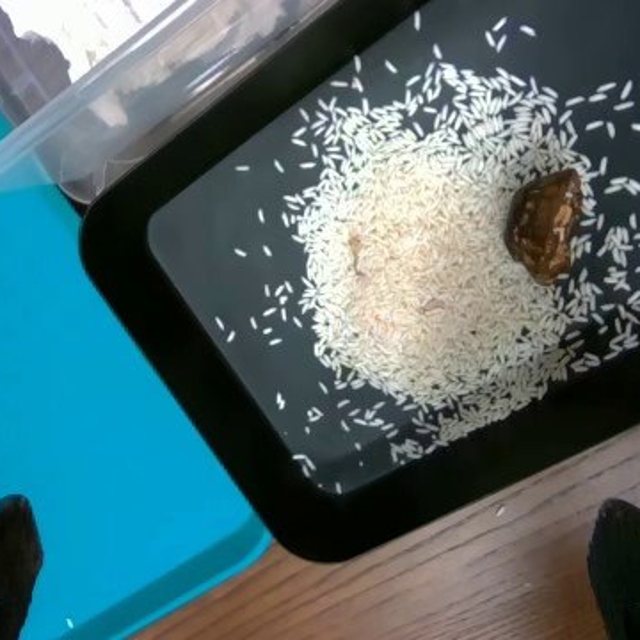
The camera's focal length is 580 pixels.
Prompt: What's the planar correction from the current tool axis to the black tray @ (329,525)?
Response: right by 8mm, down by 133mm

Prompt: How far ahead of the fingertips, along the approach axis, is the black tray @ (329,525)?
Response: ~138mm

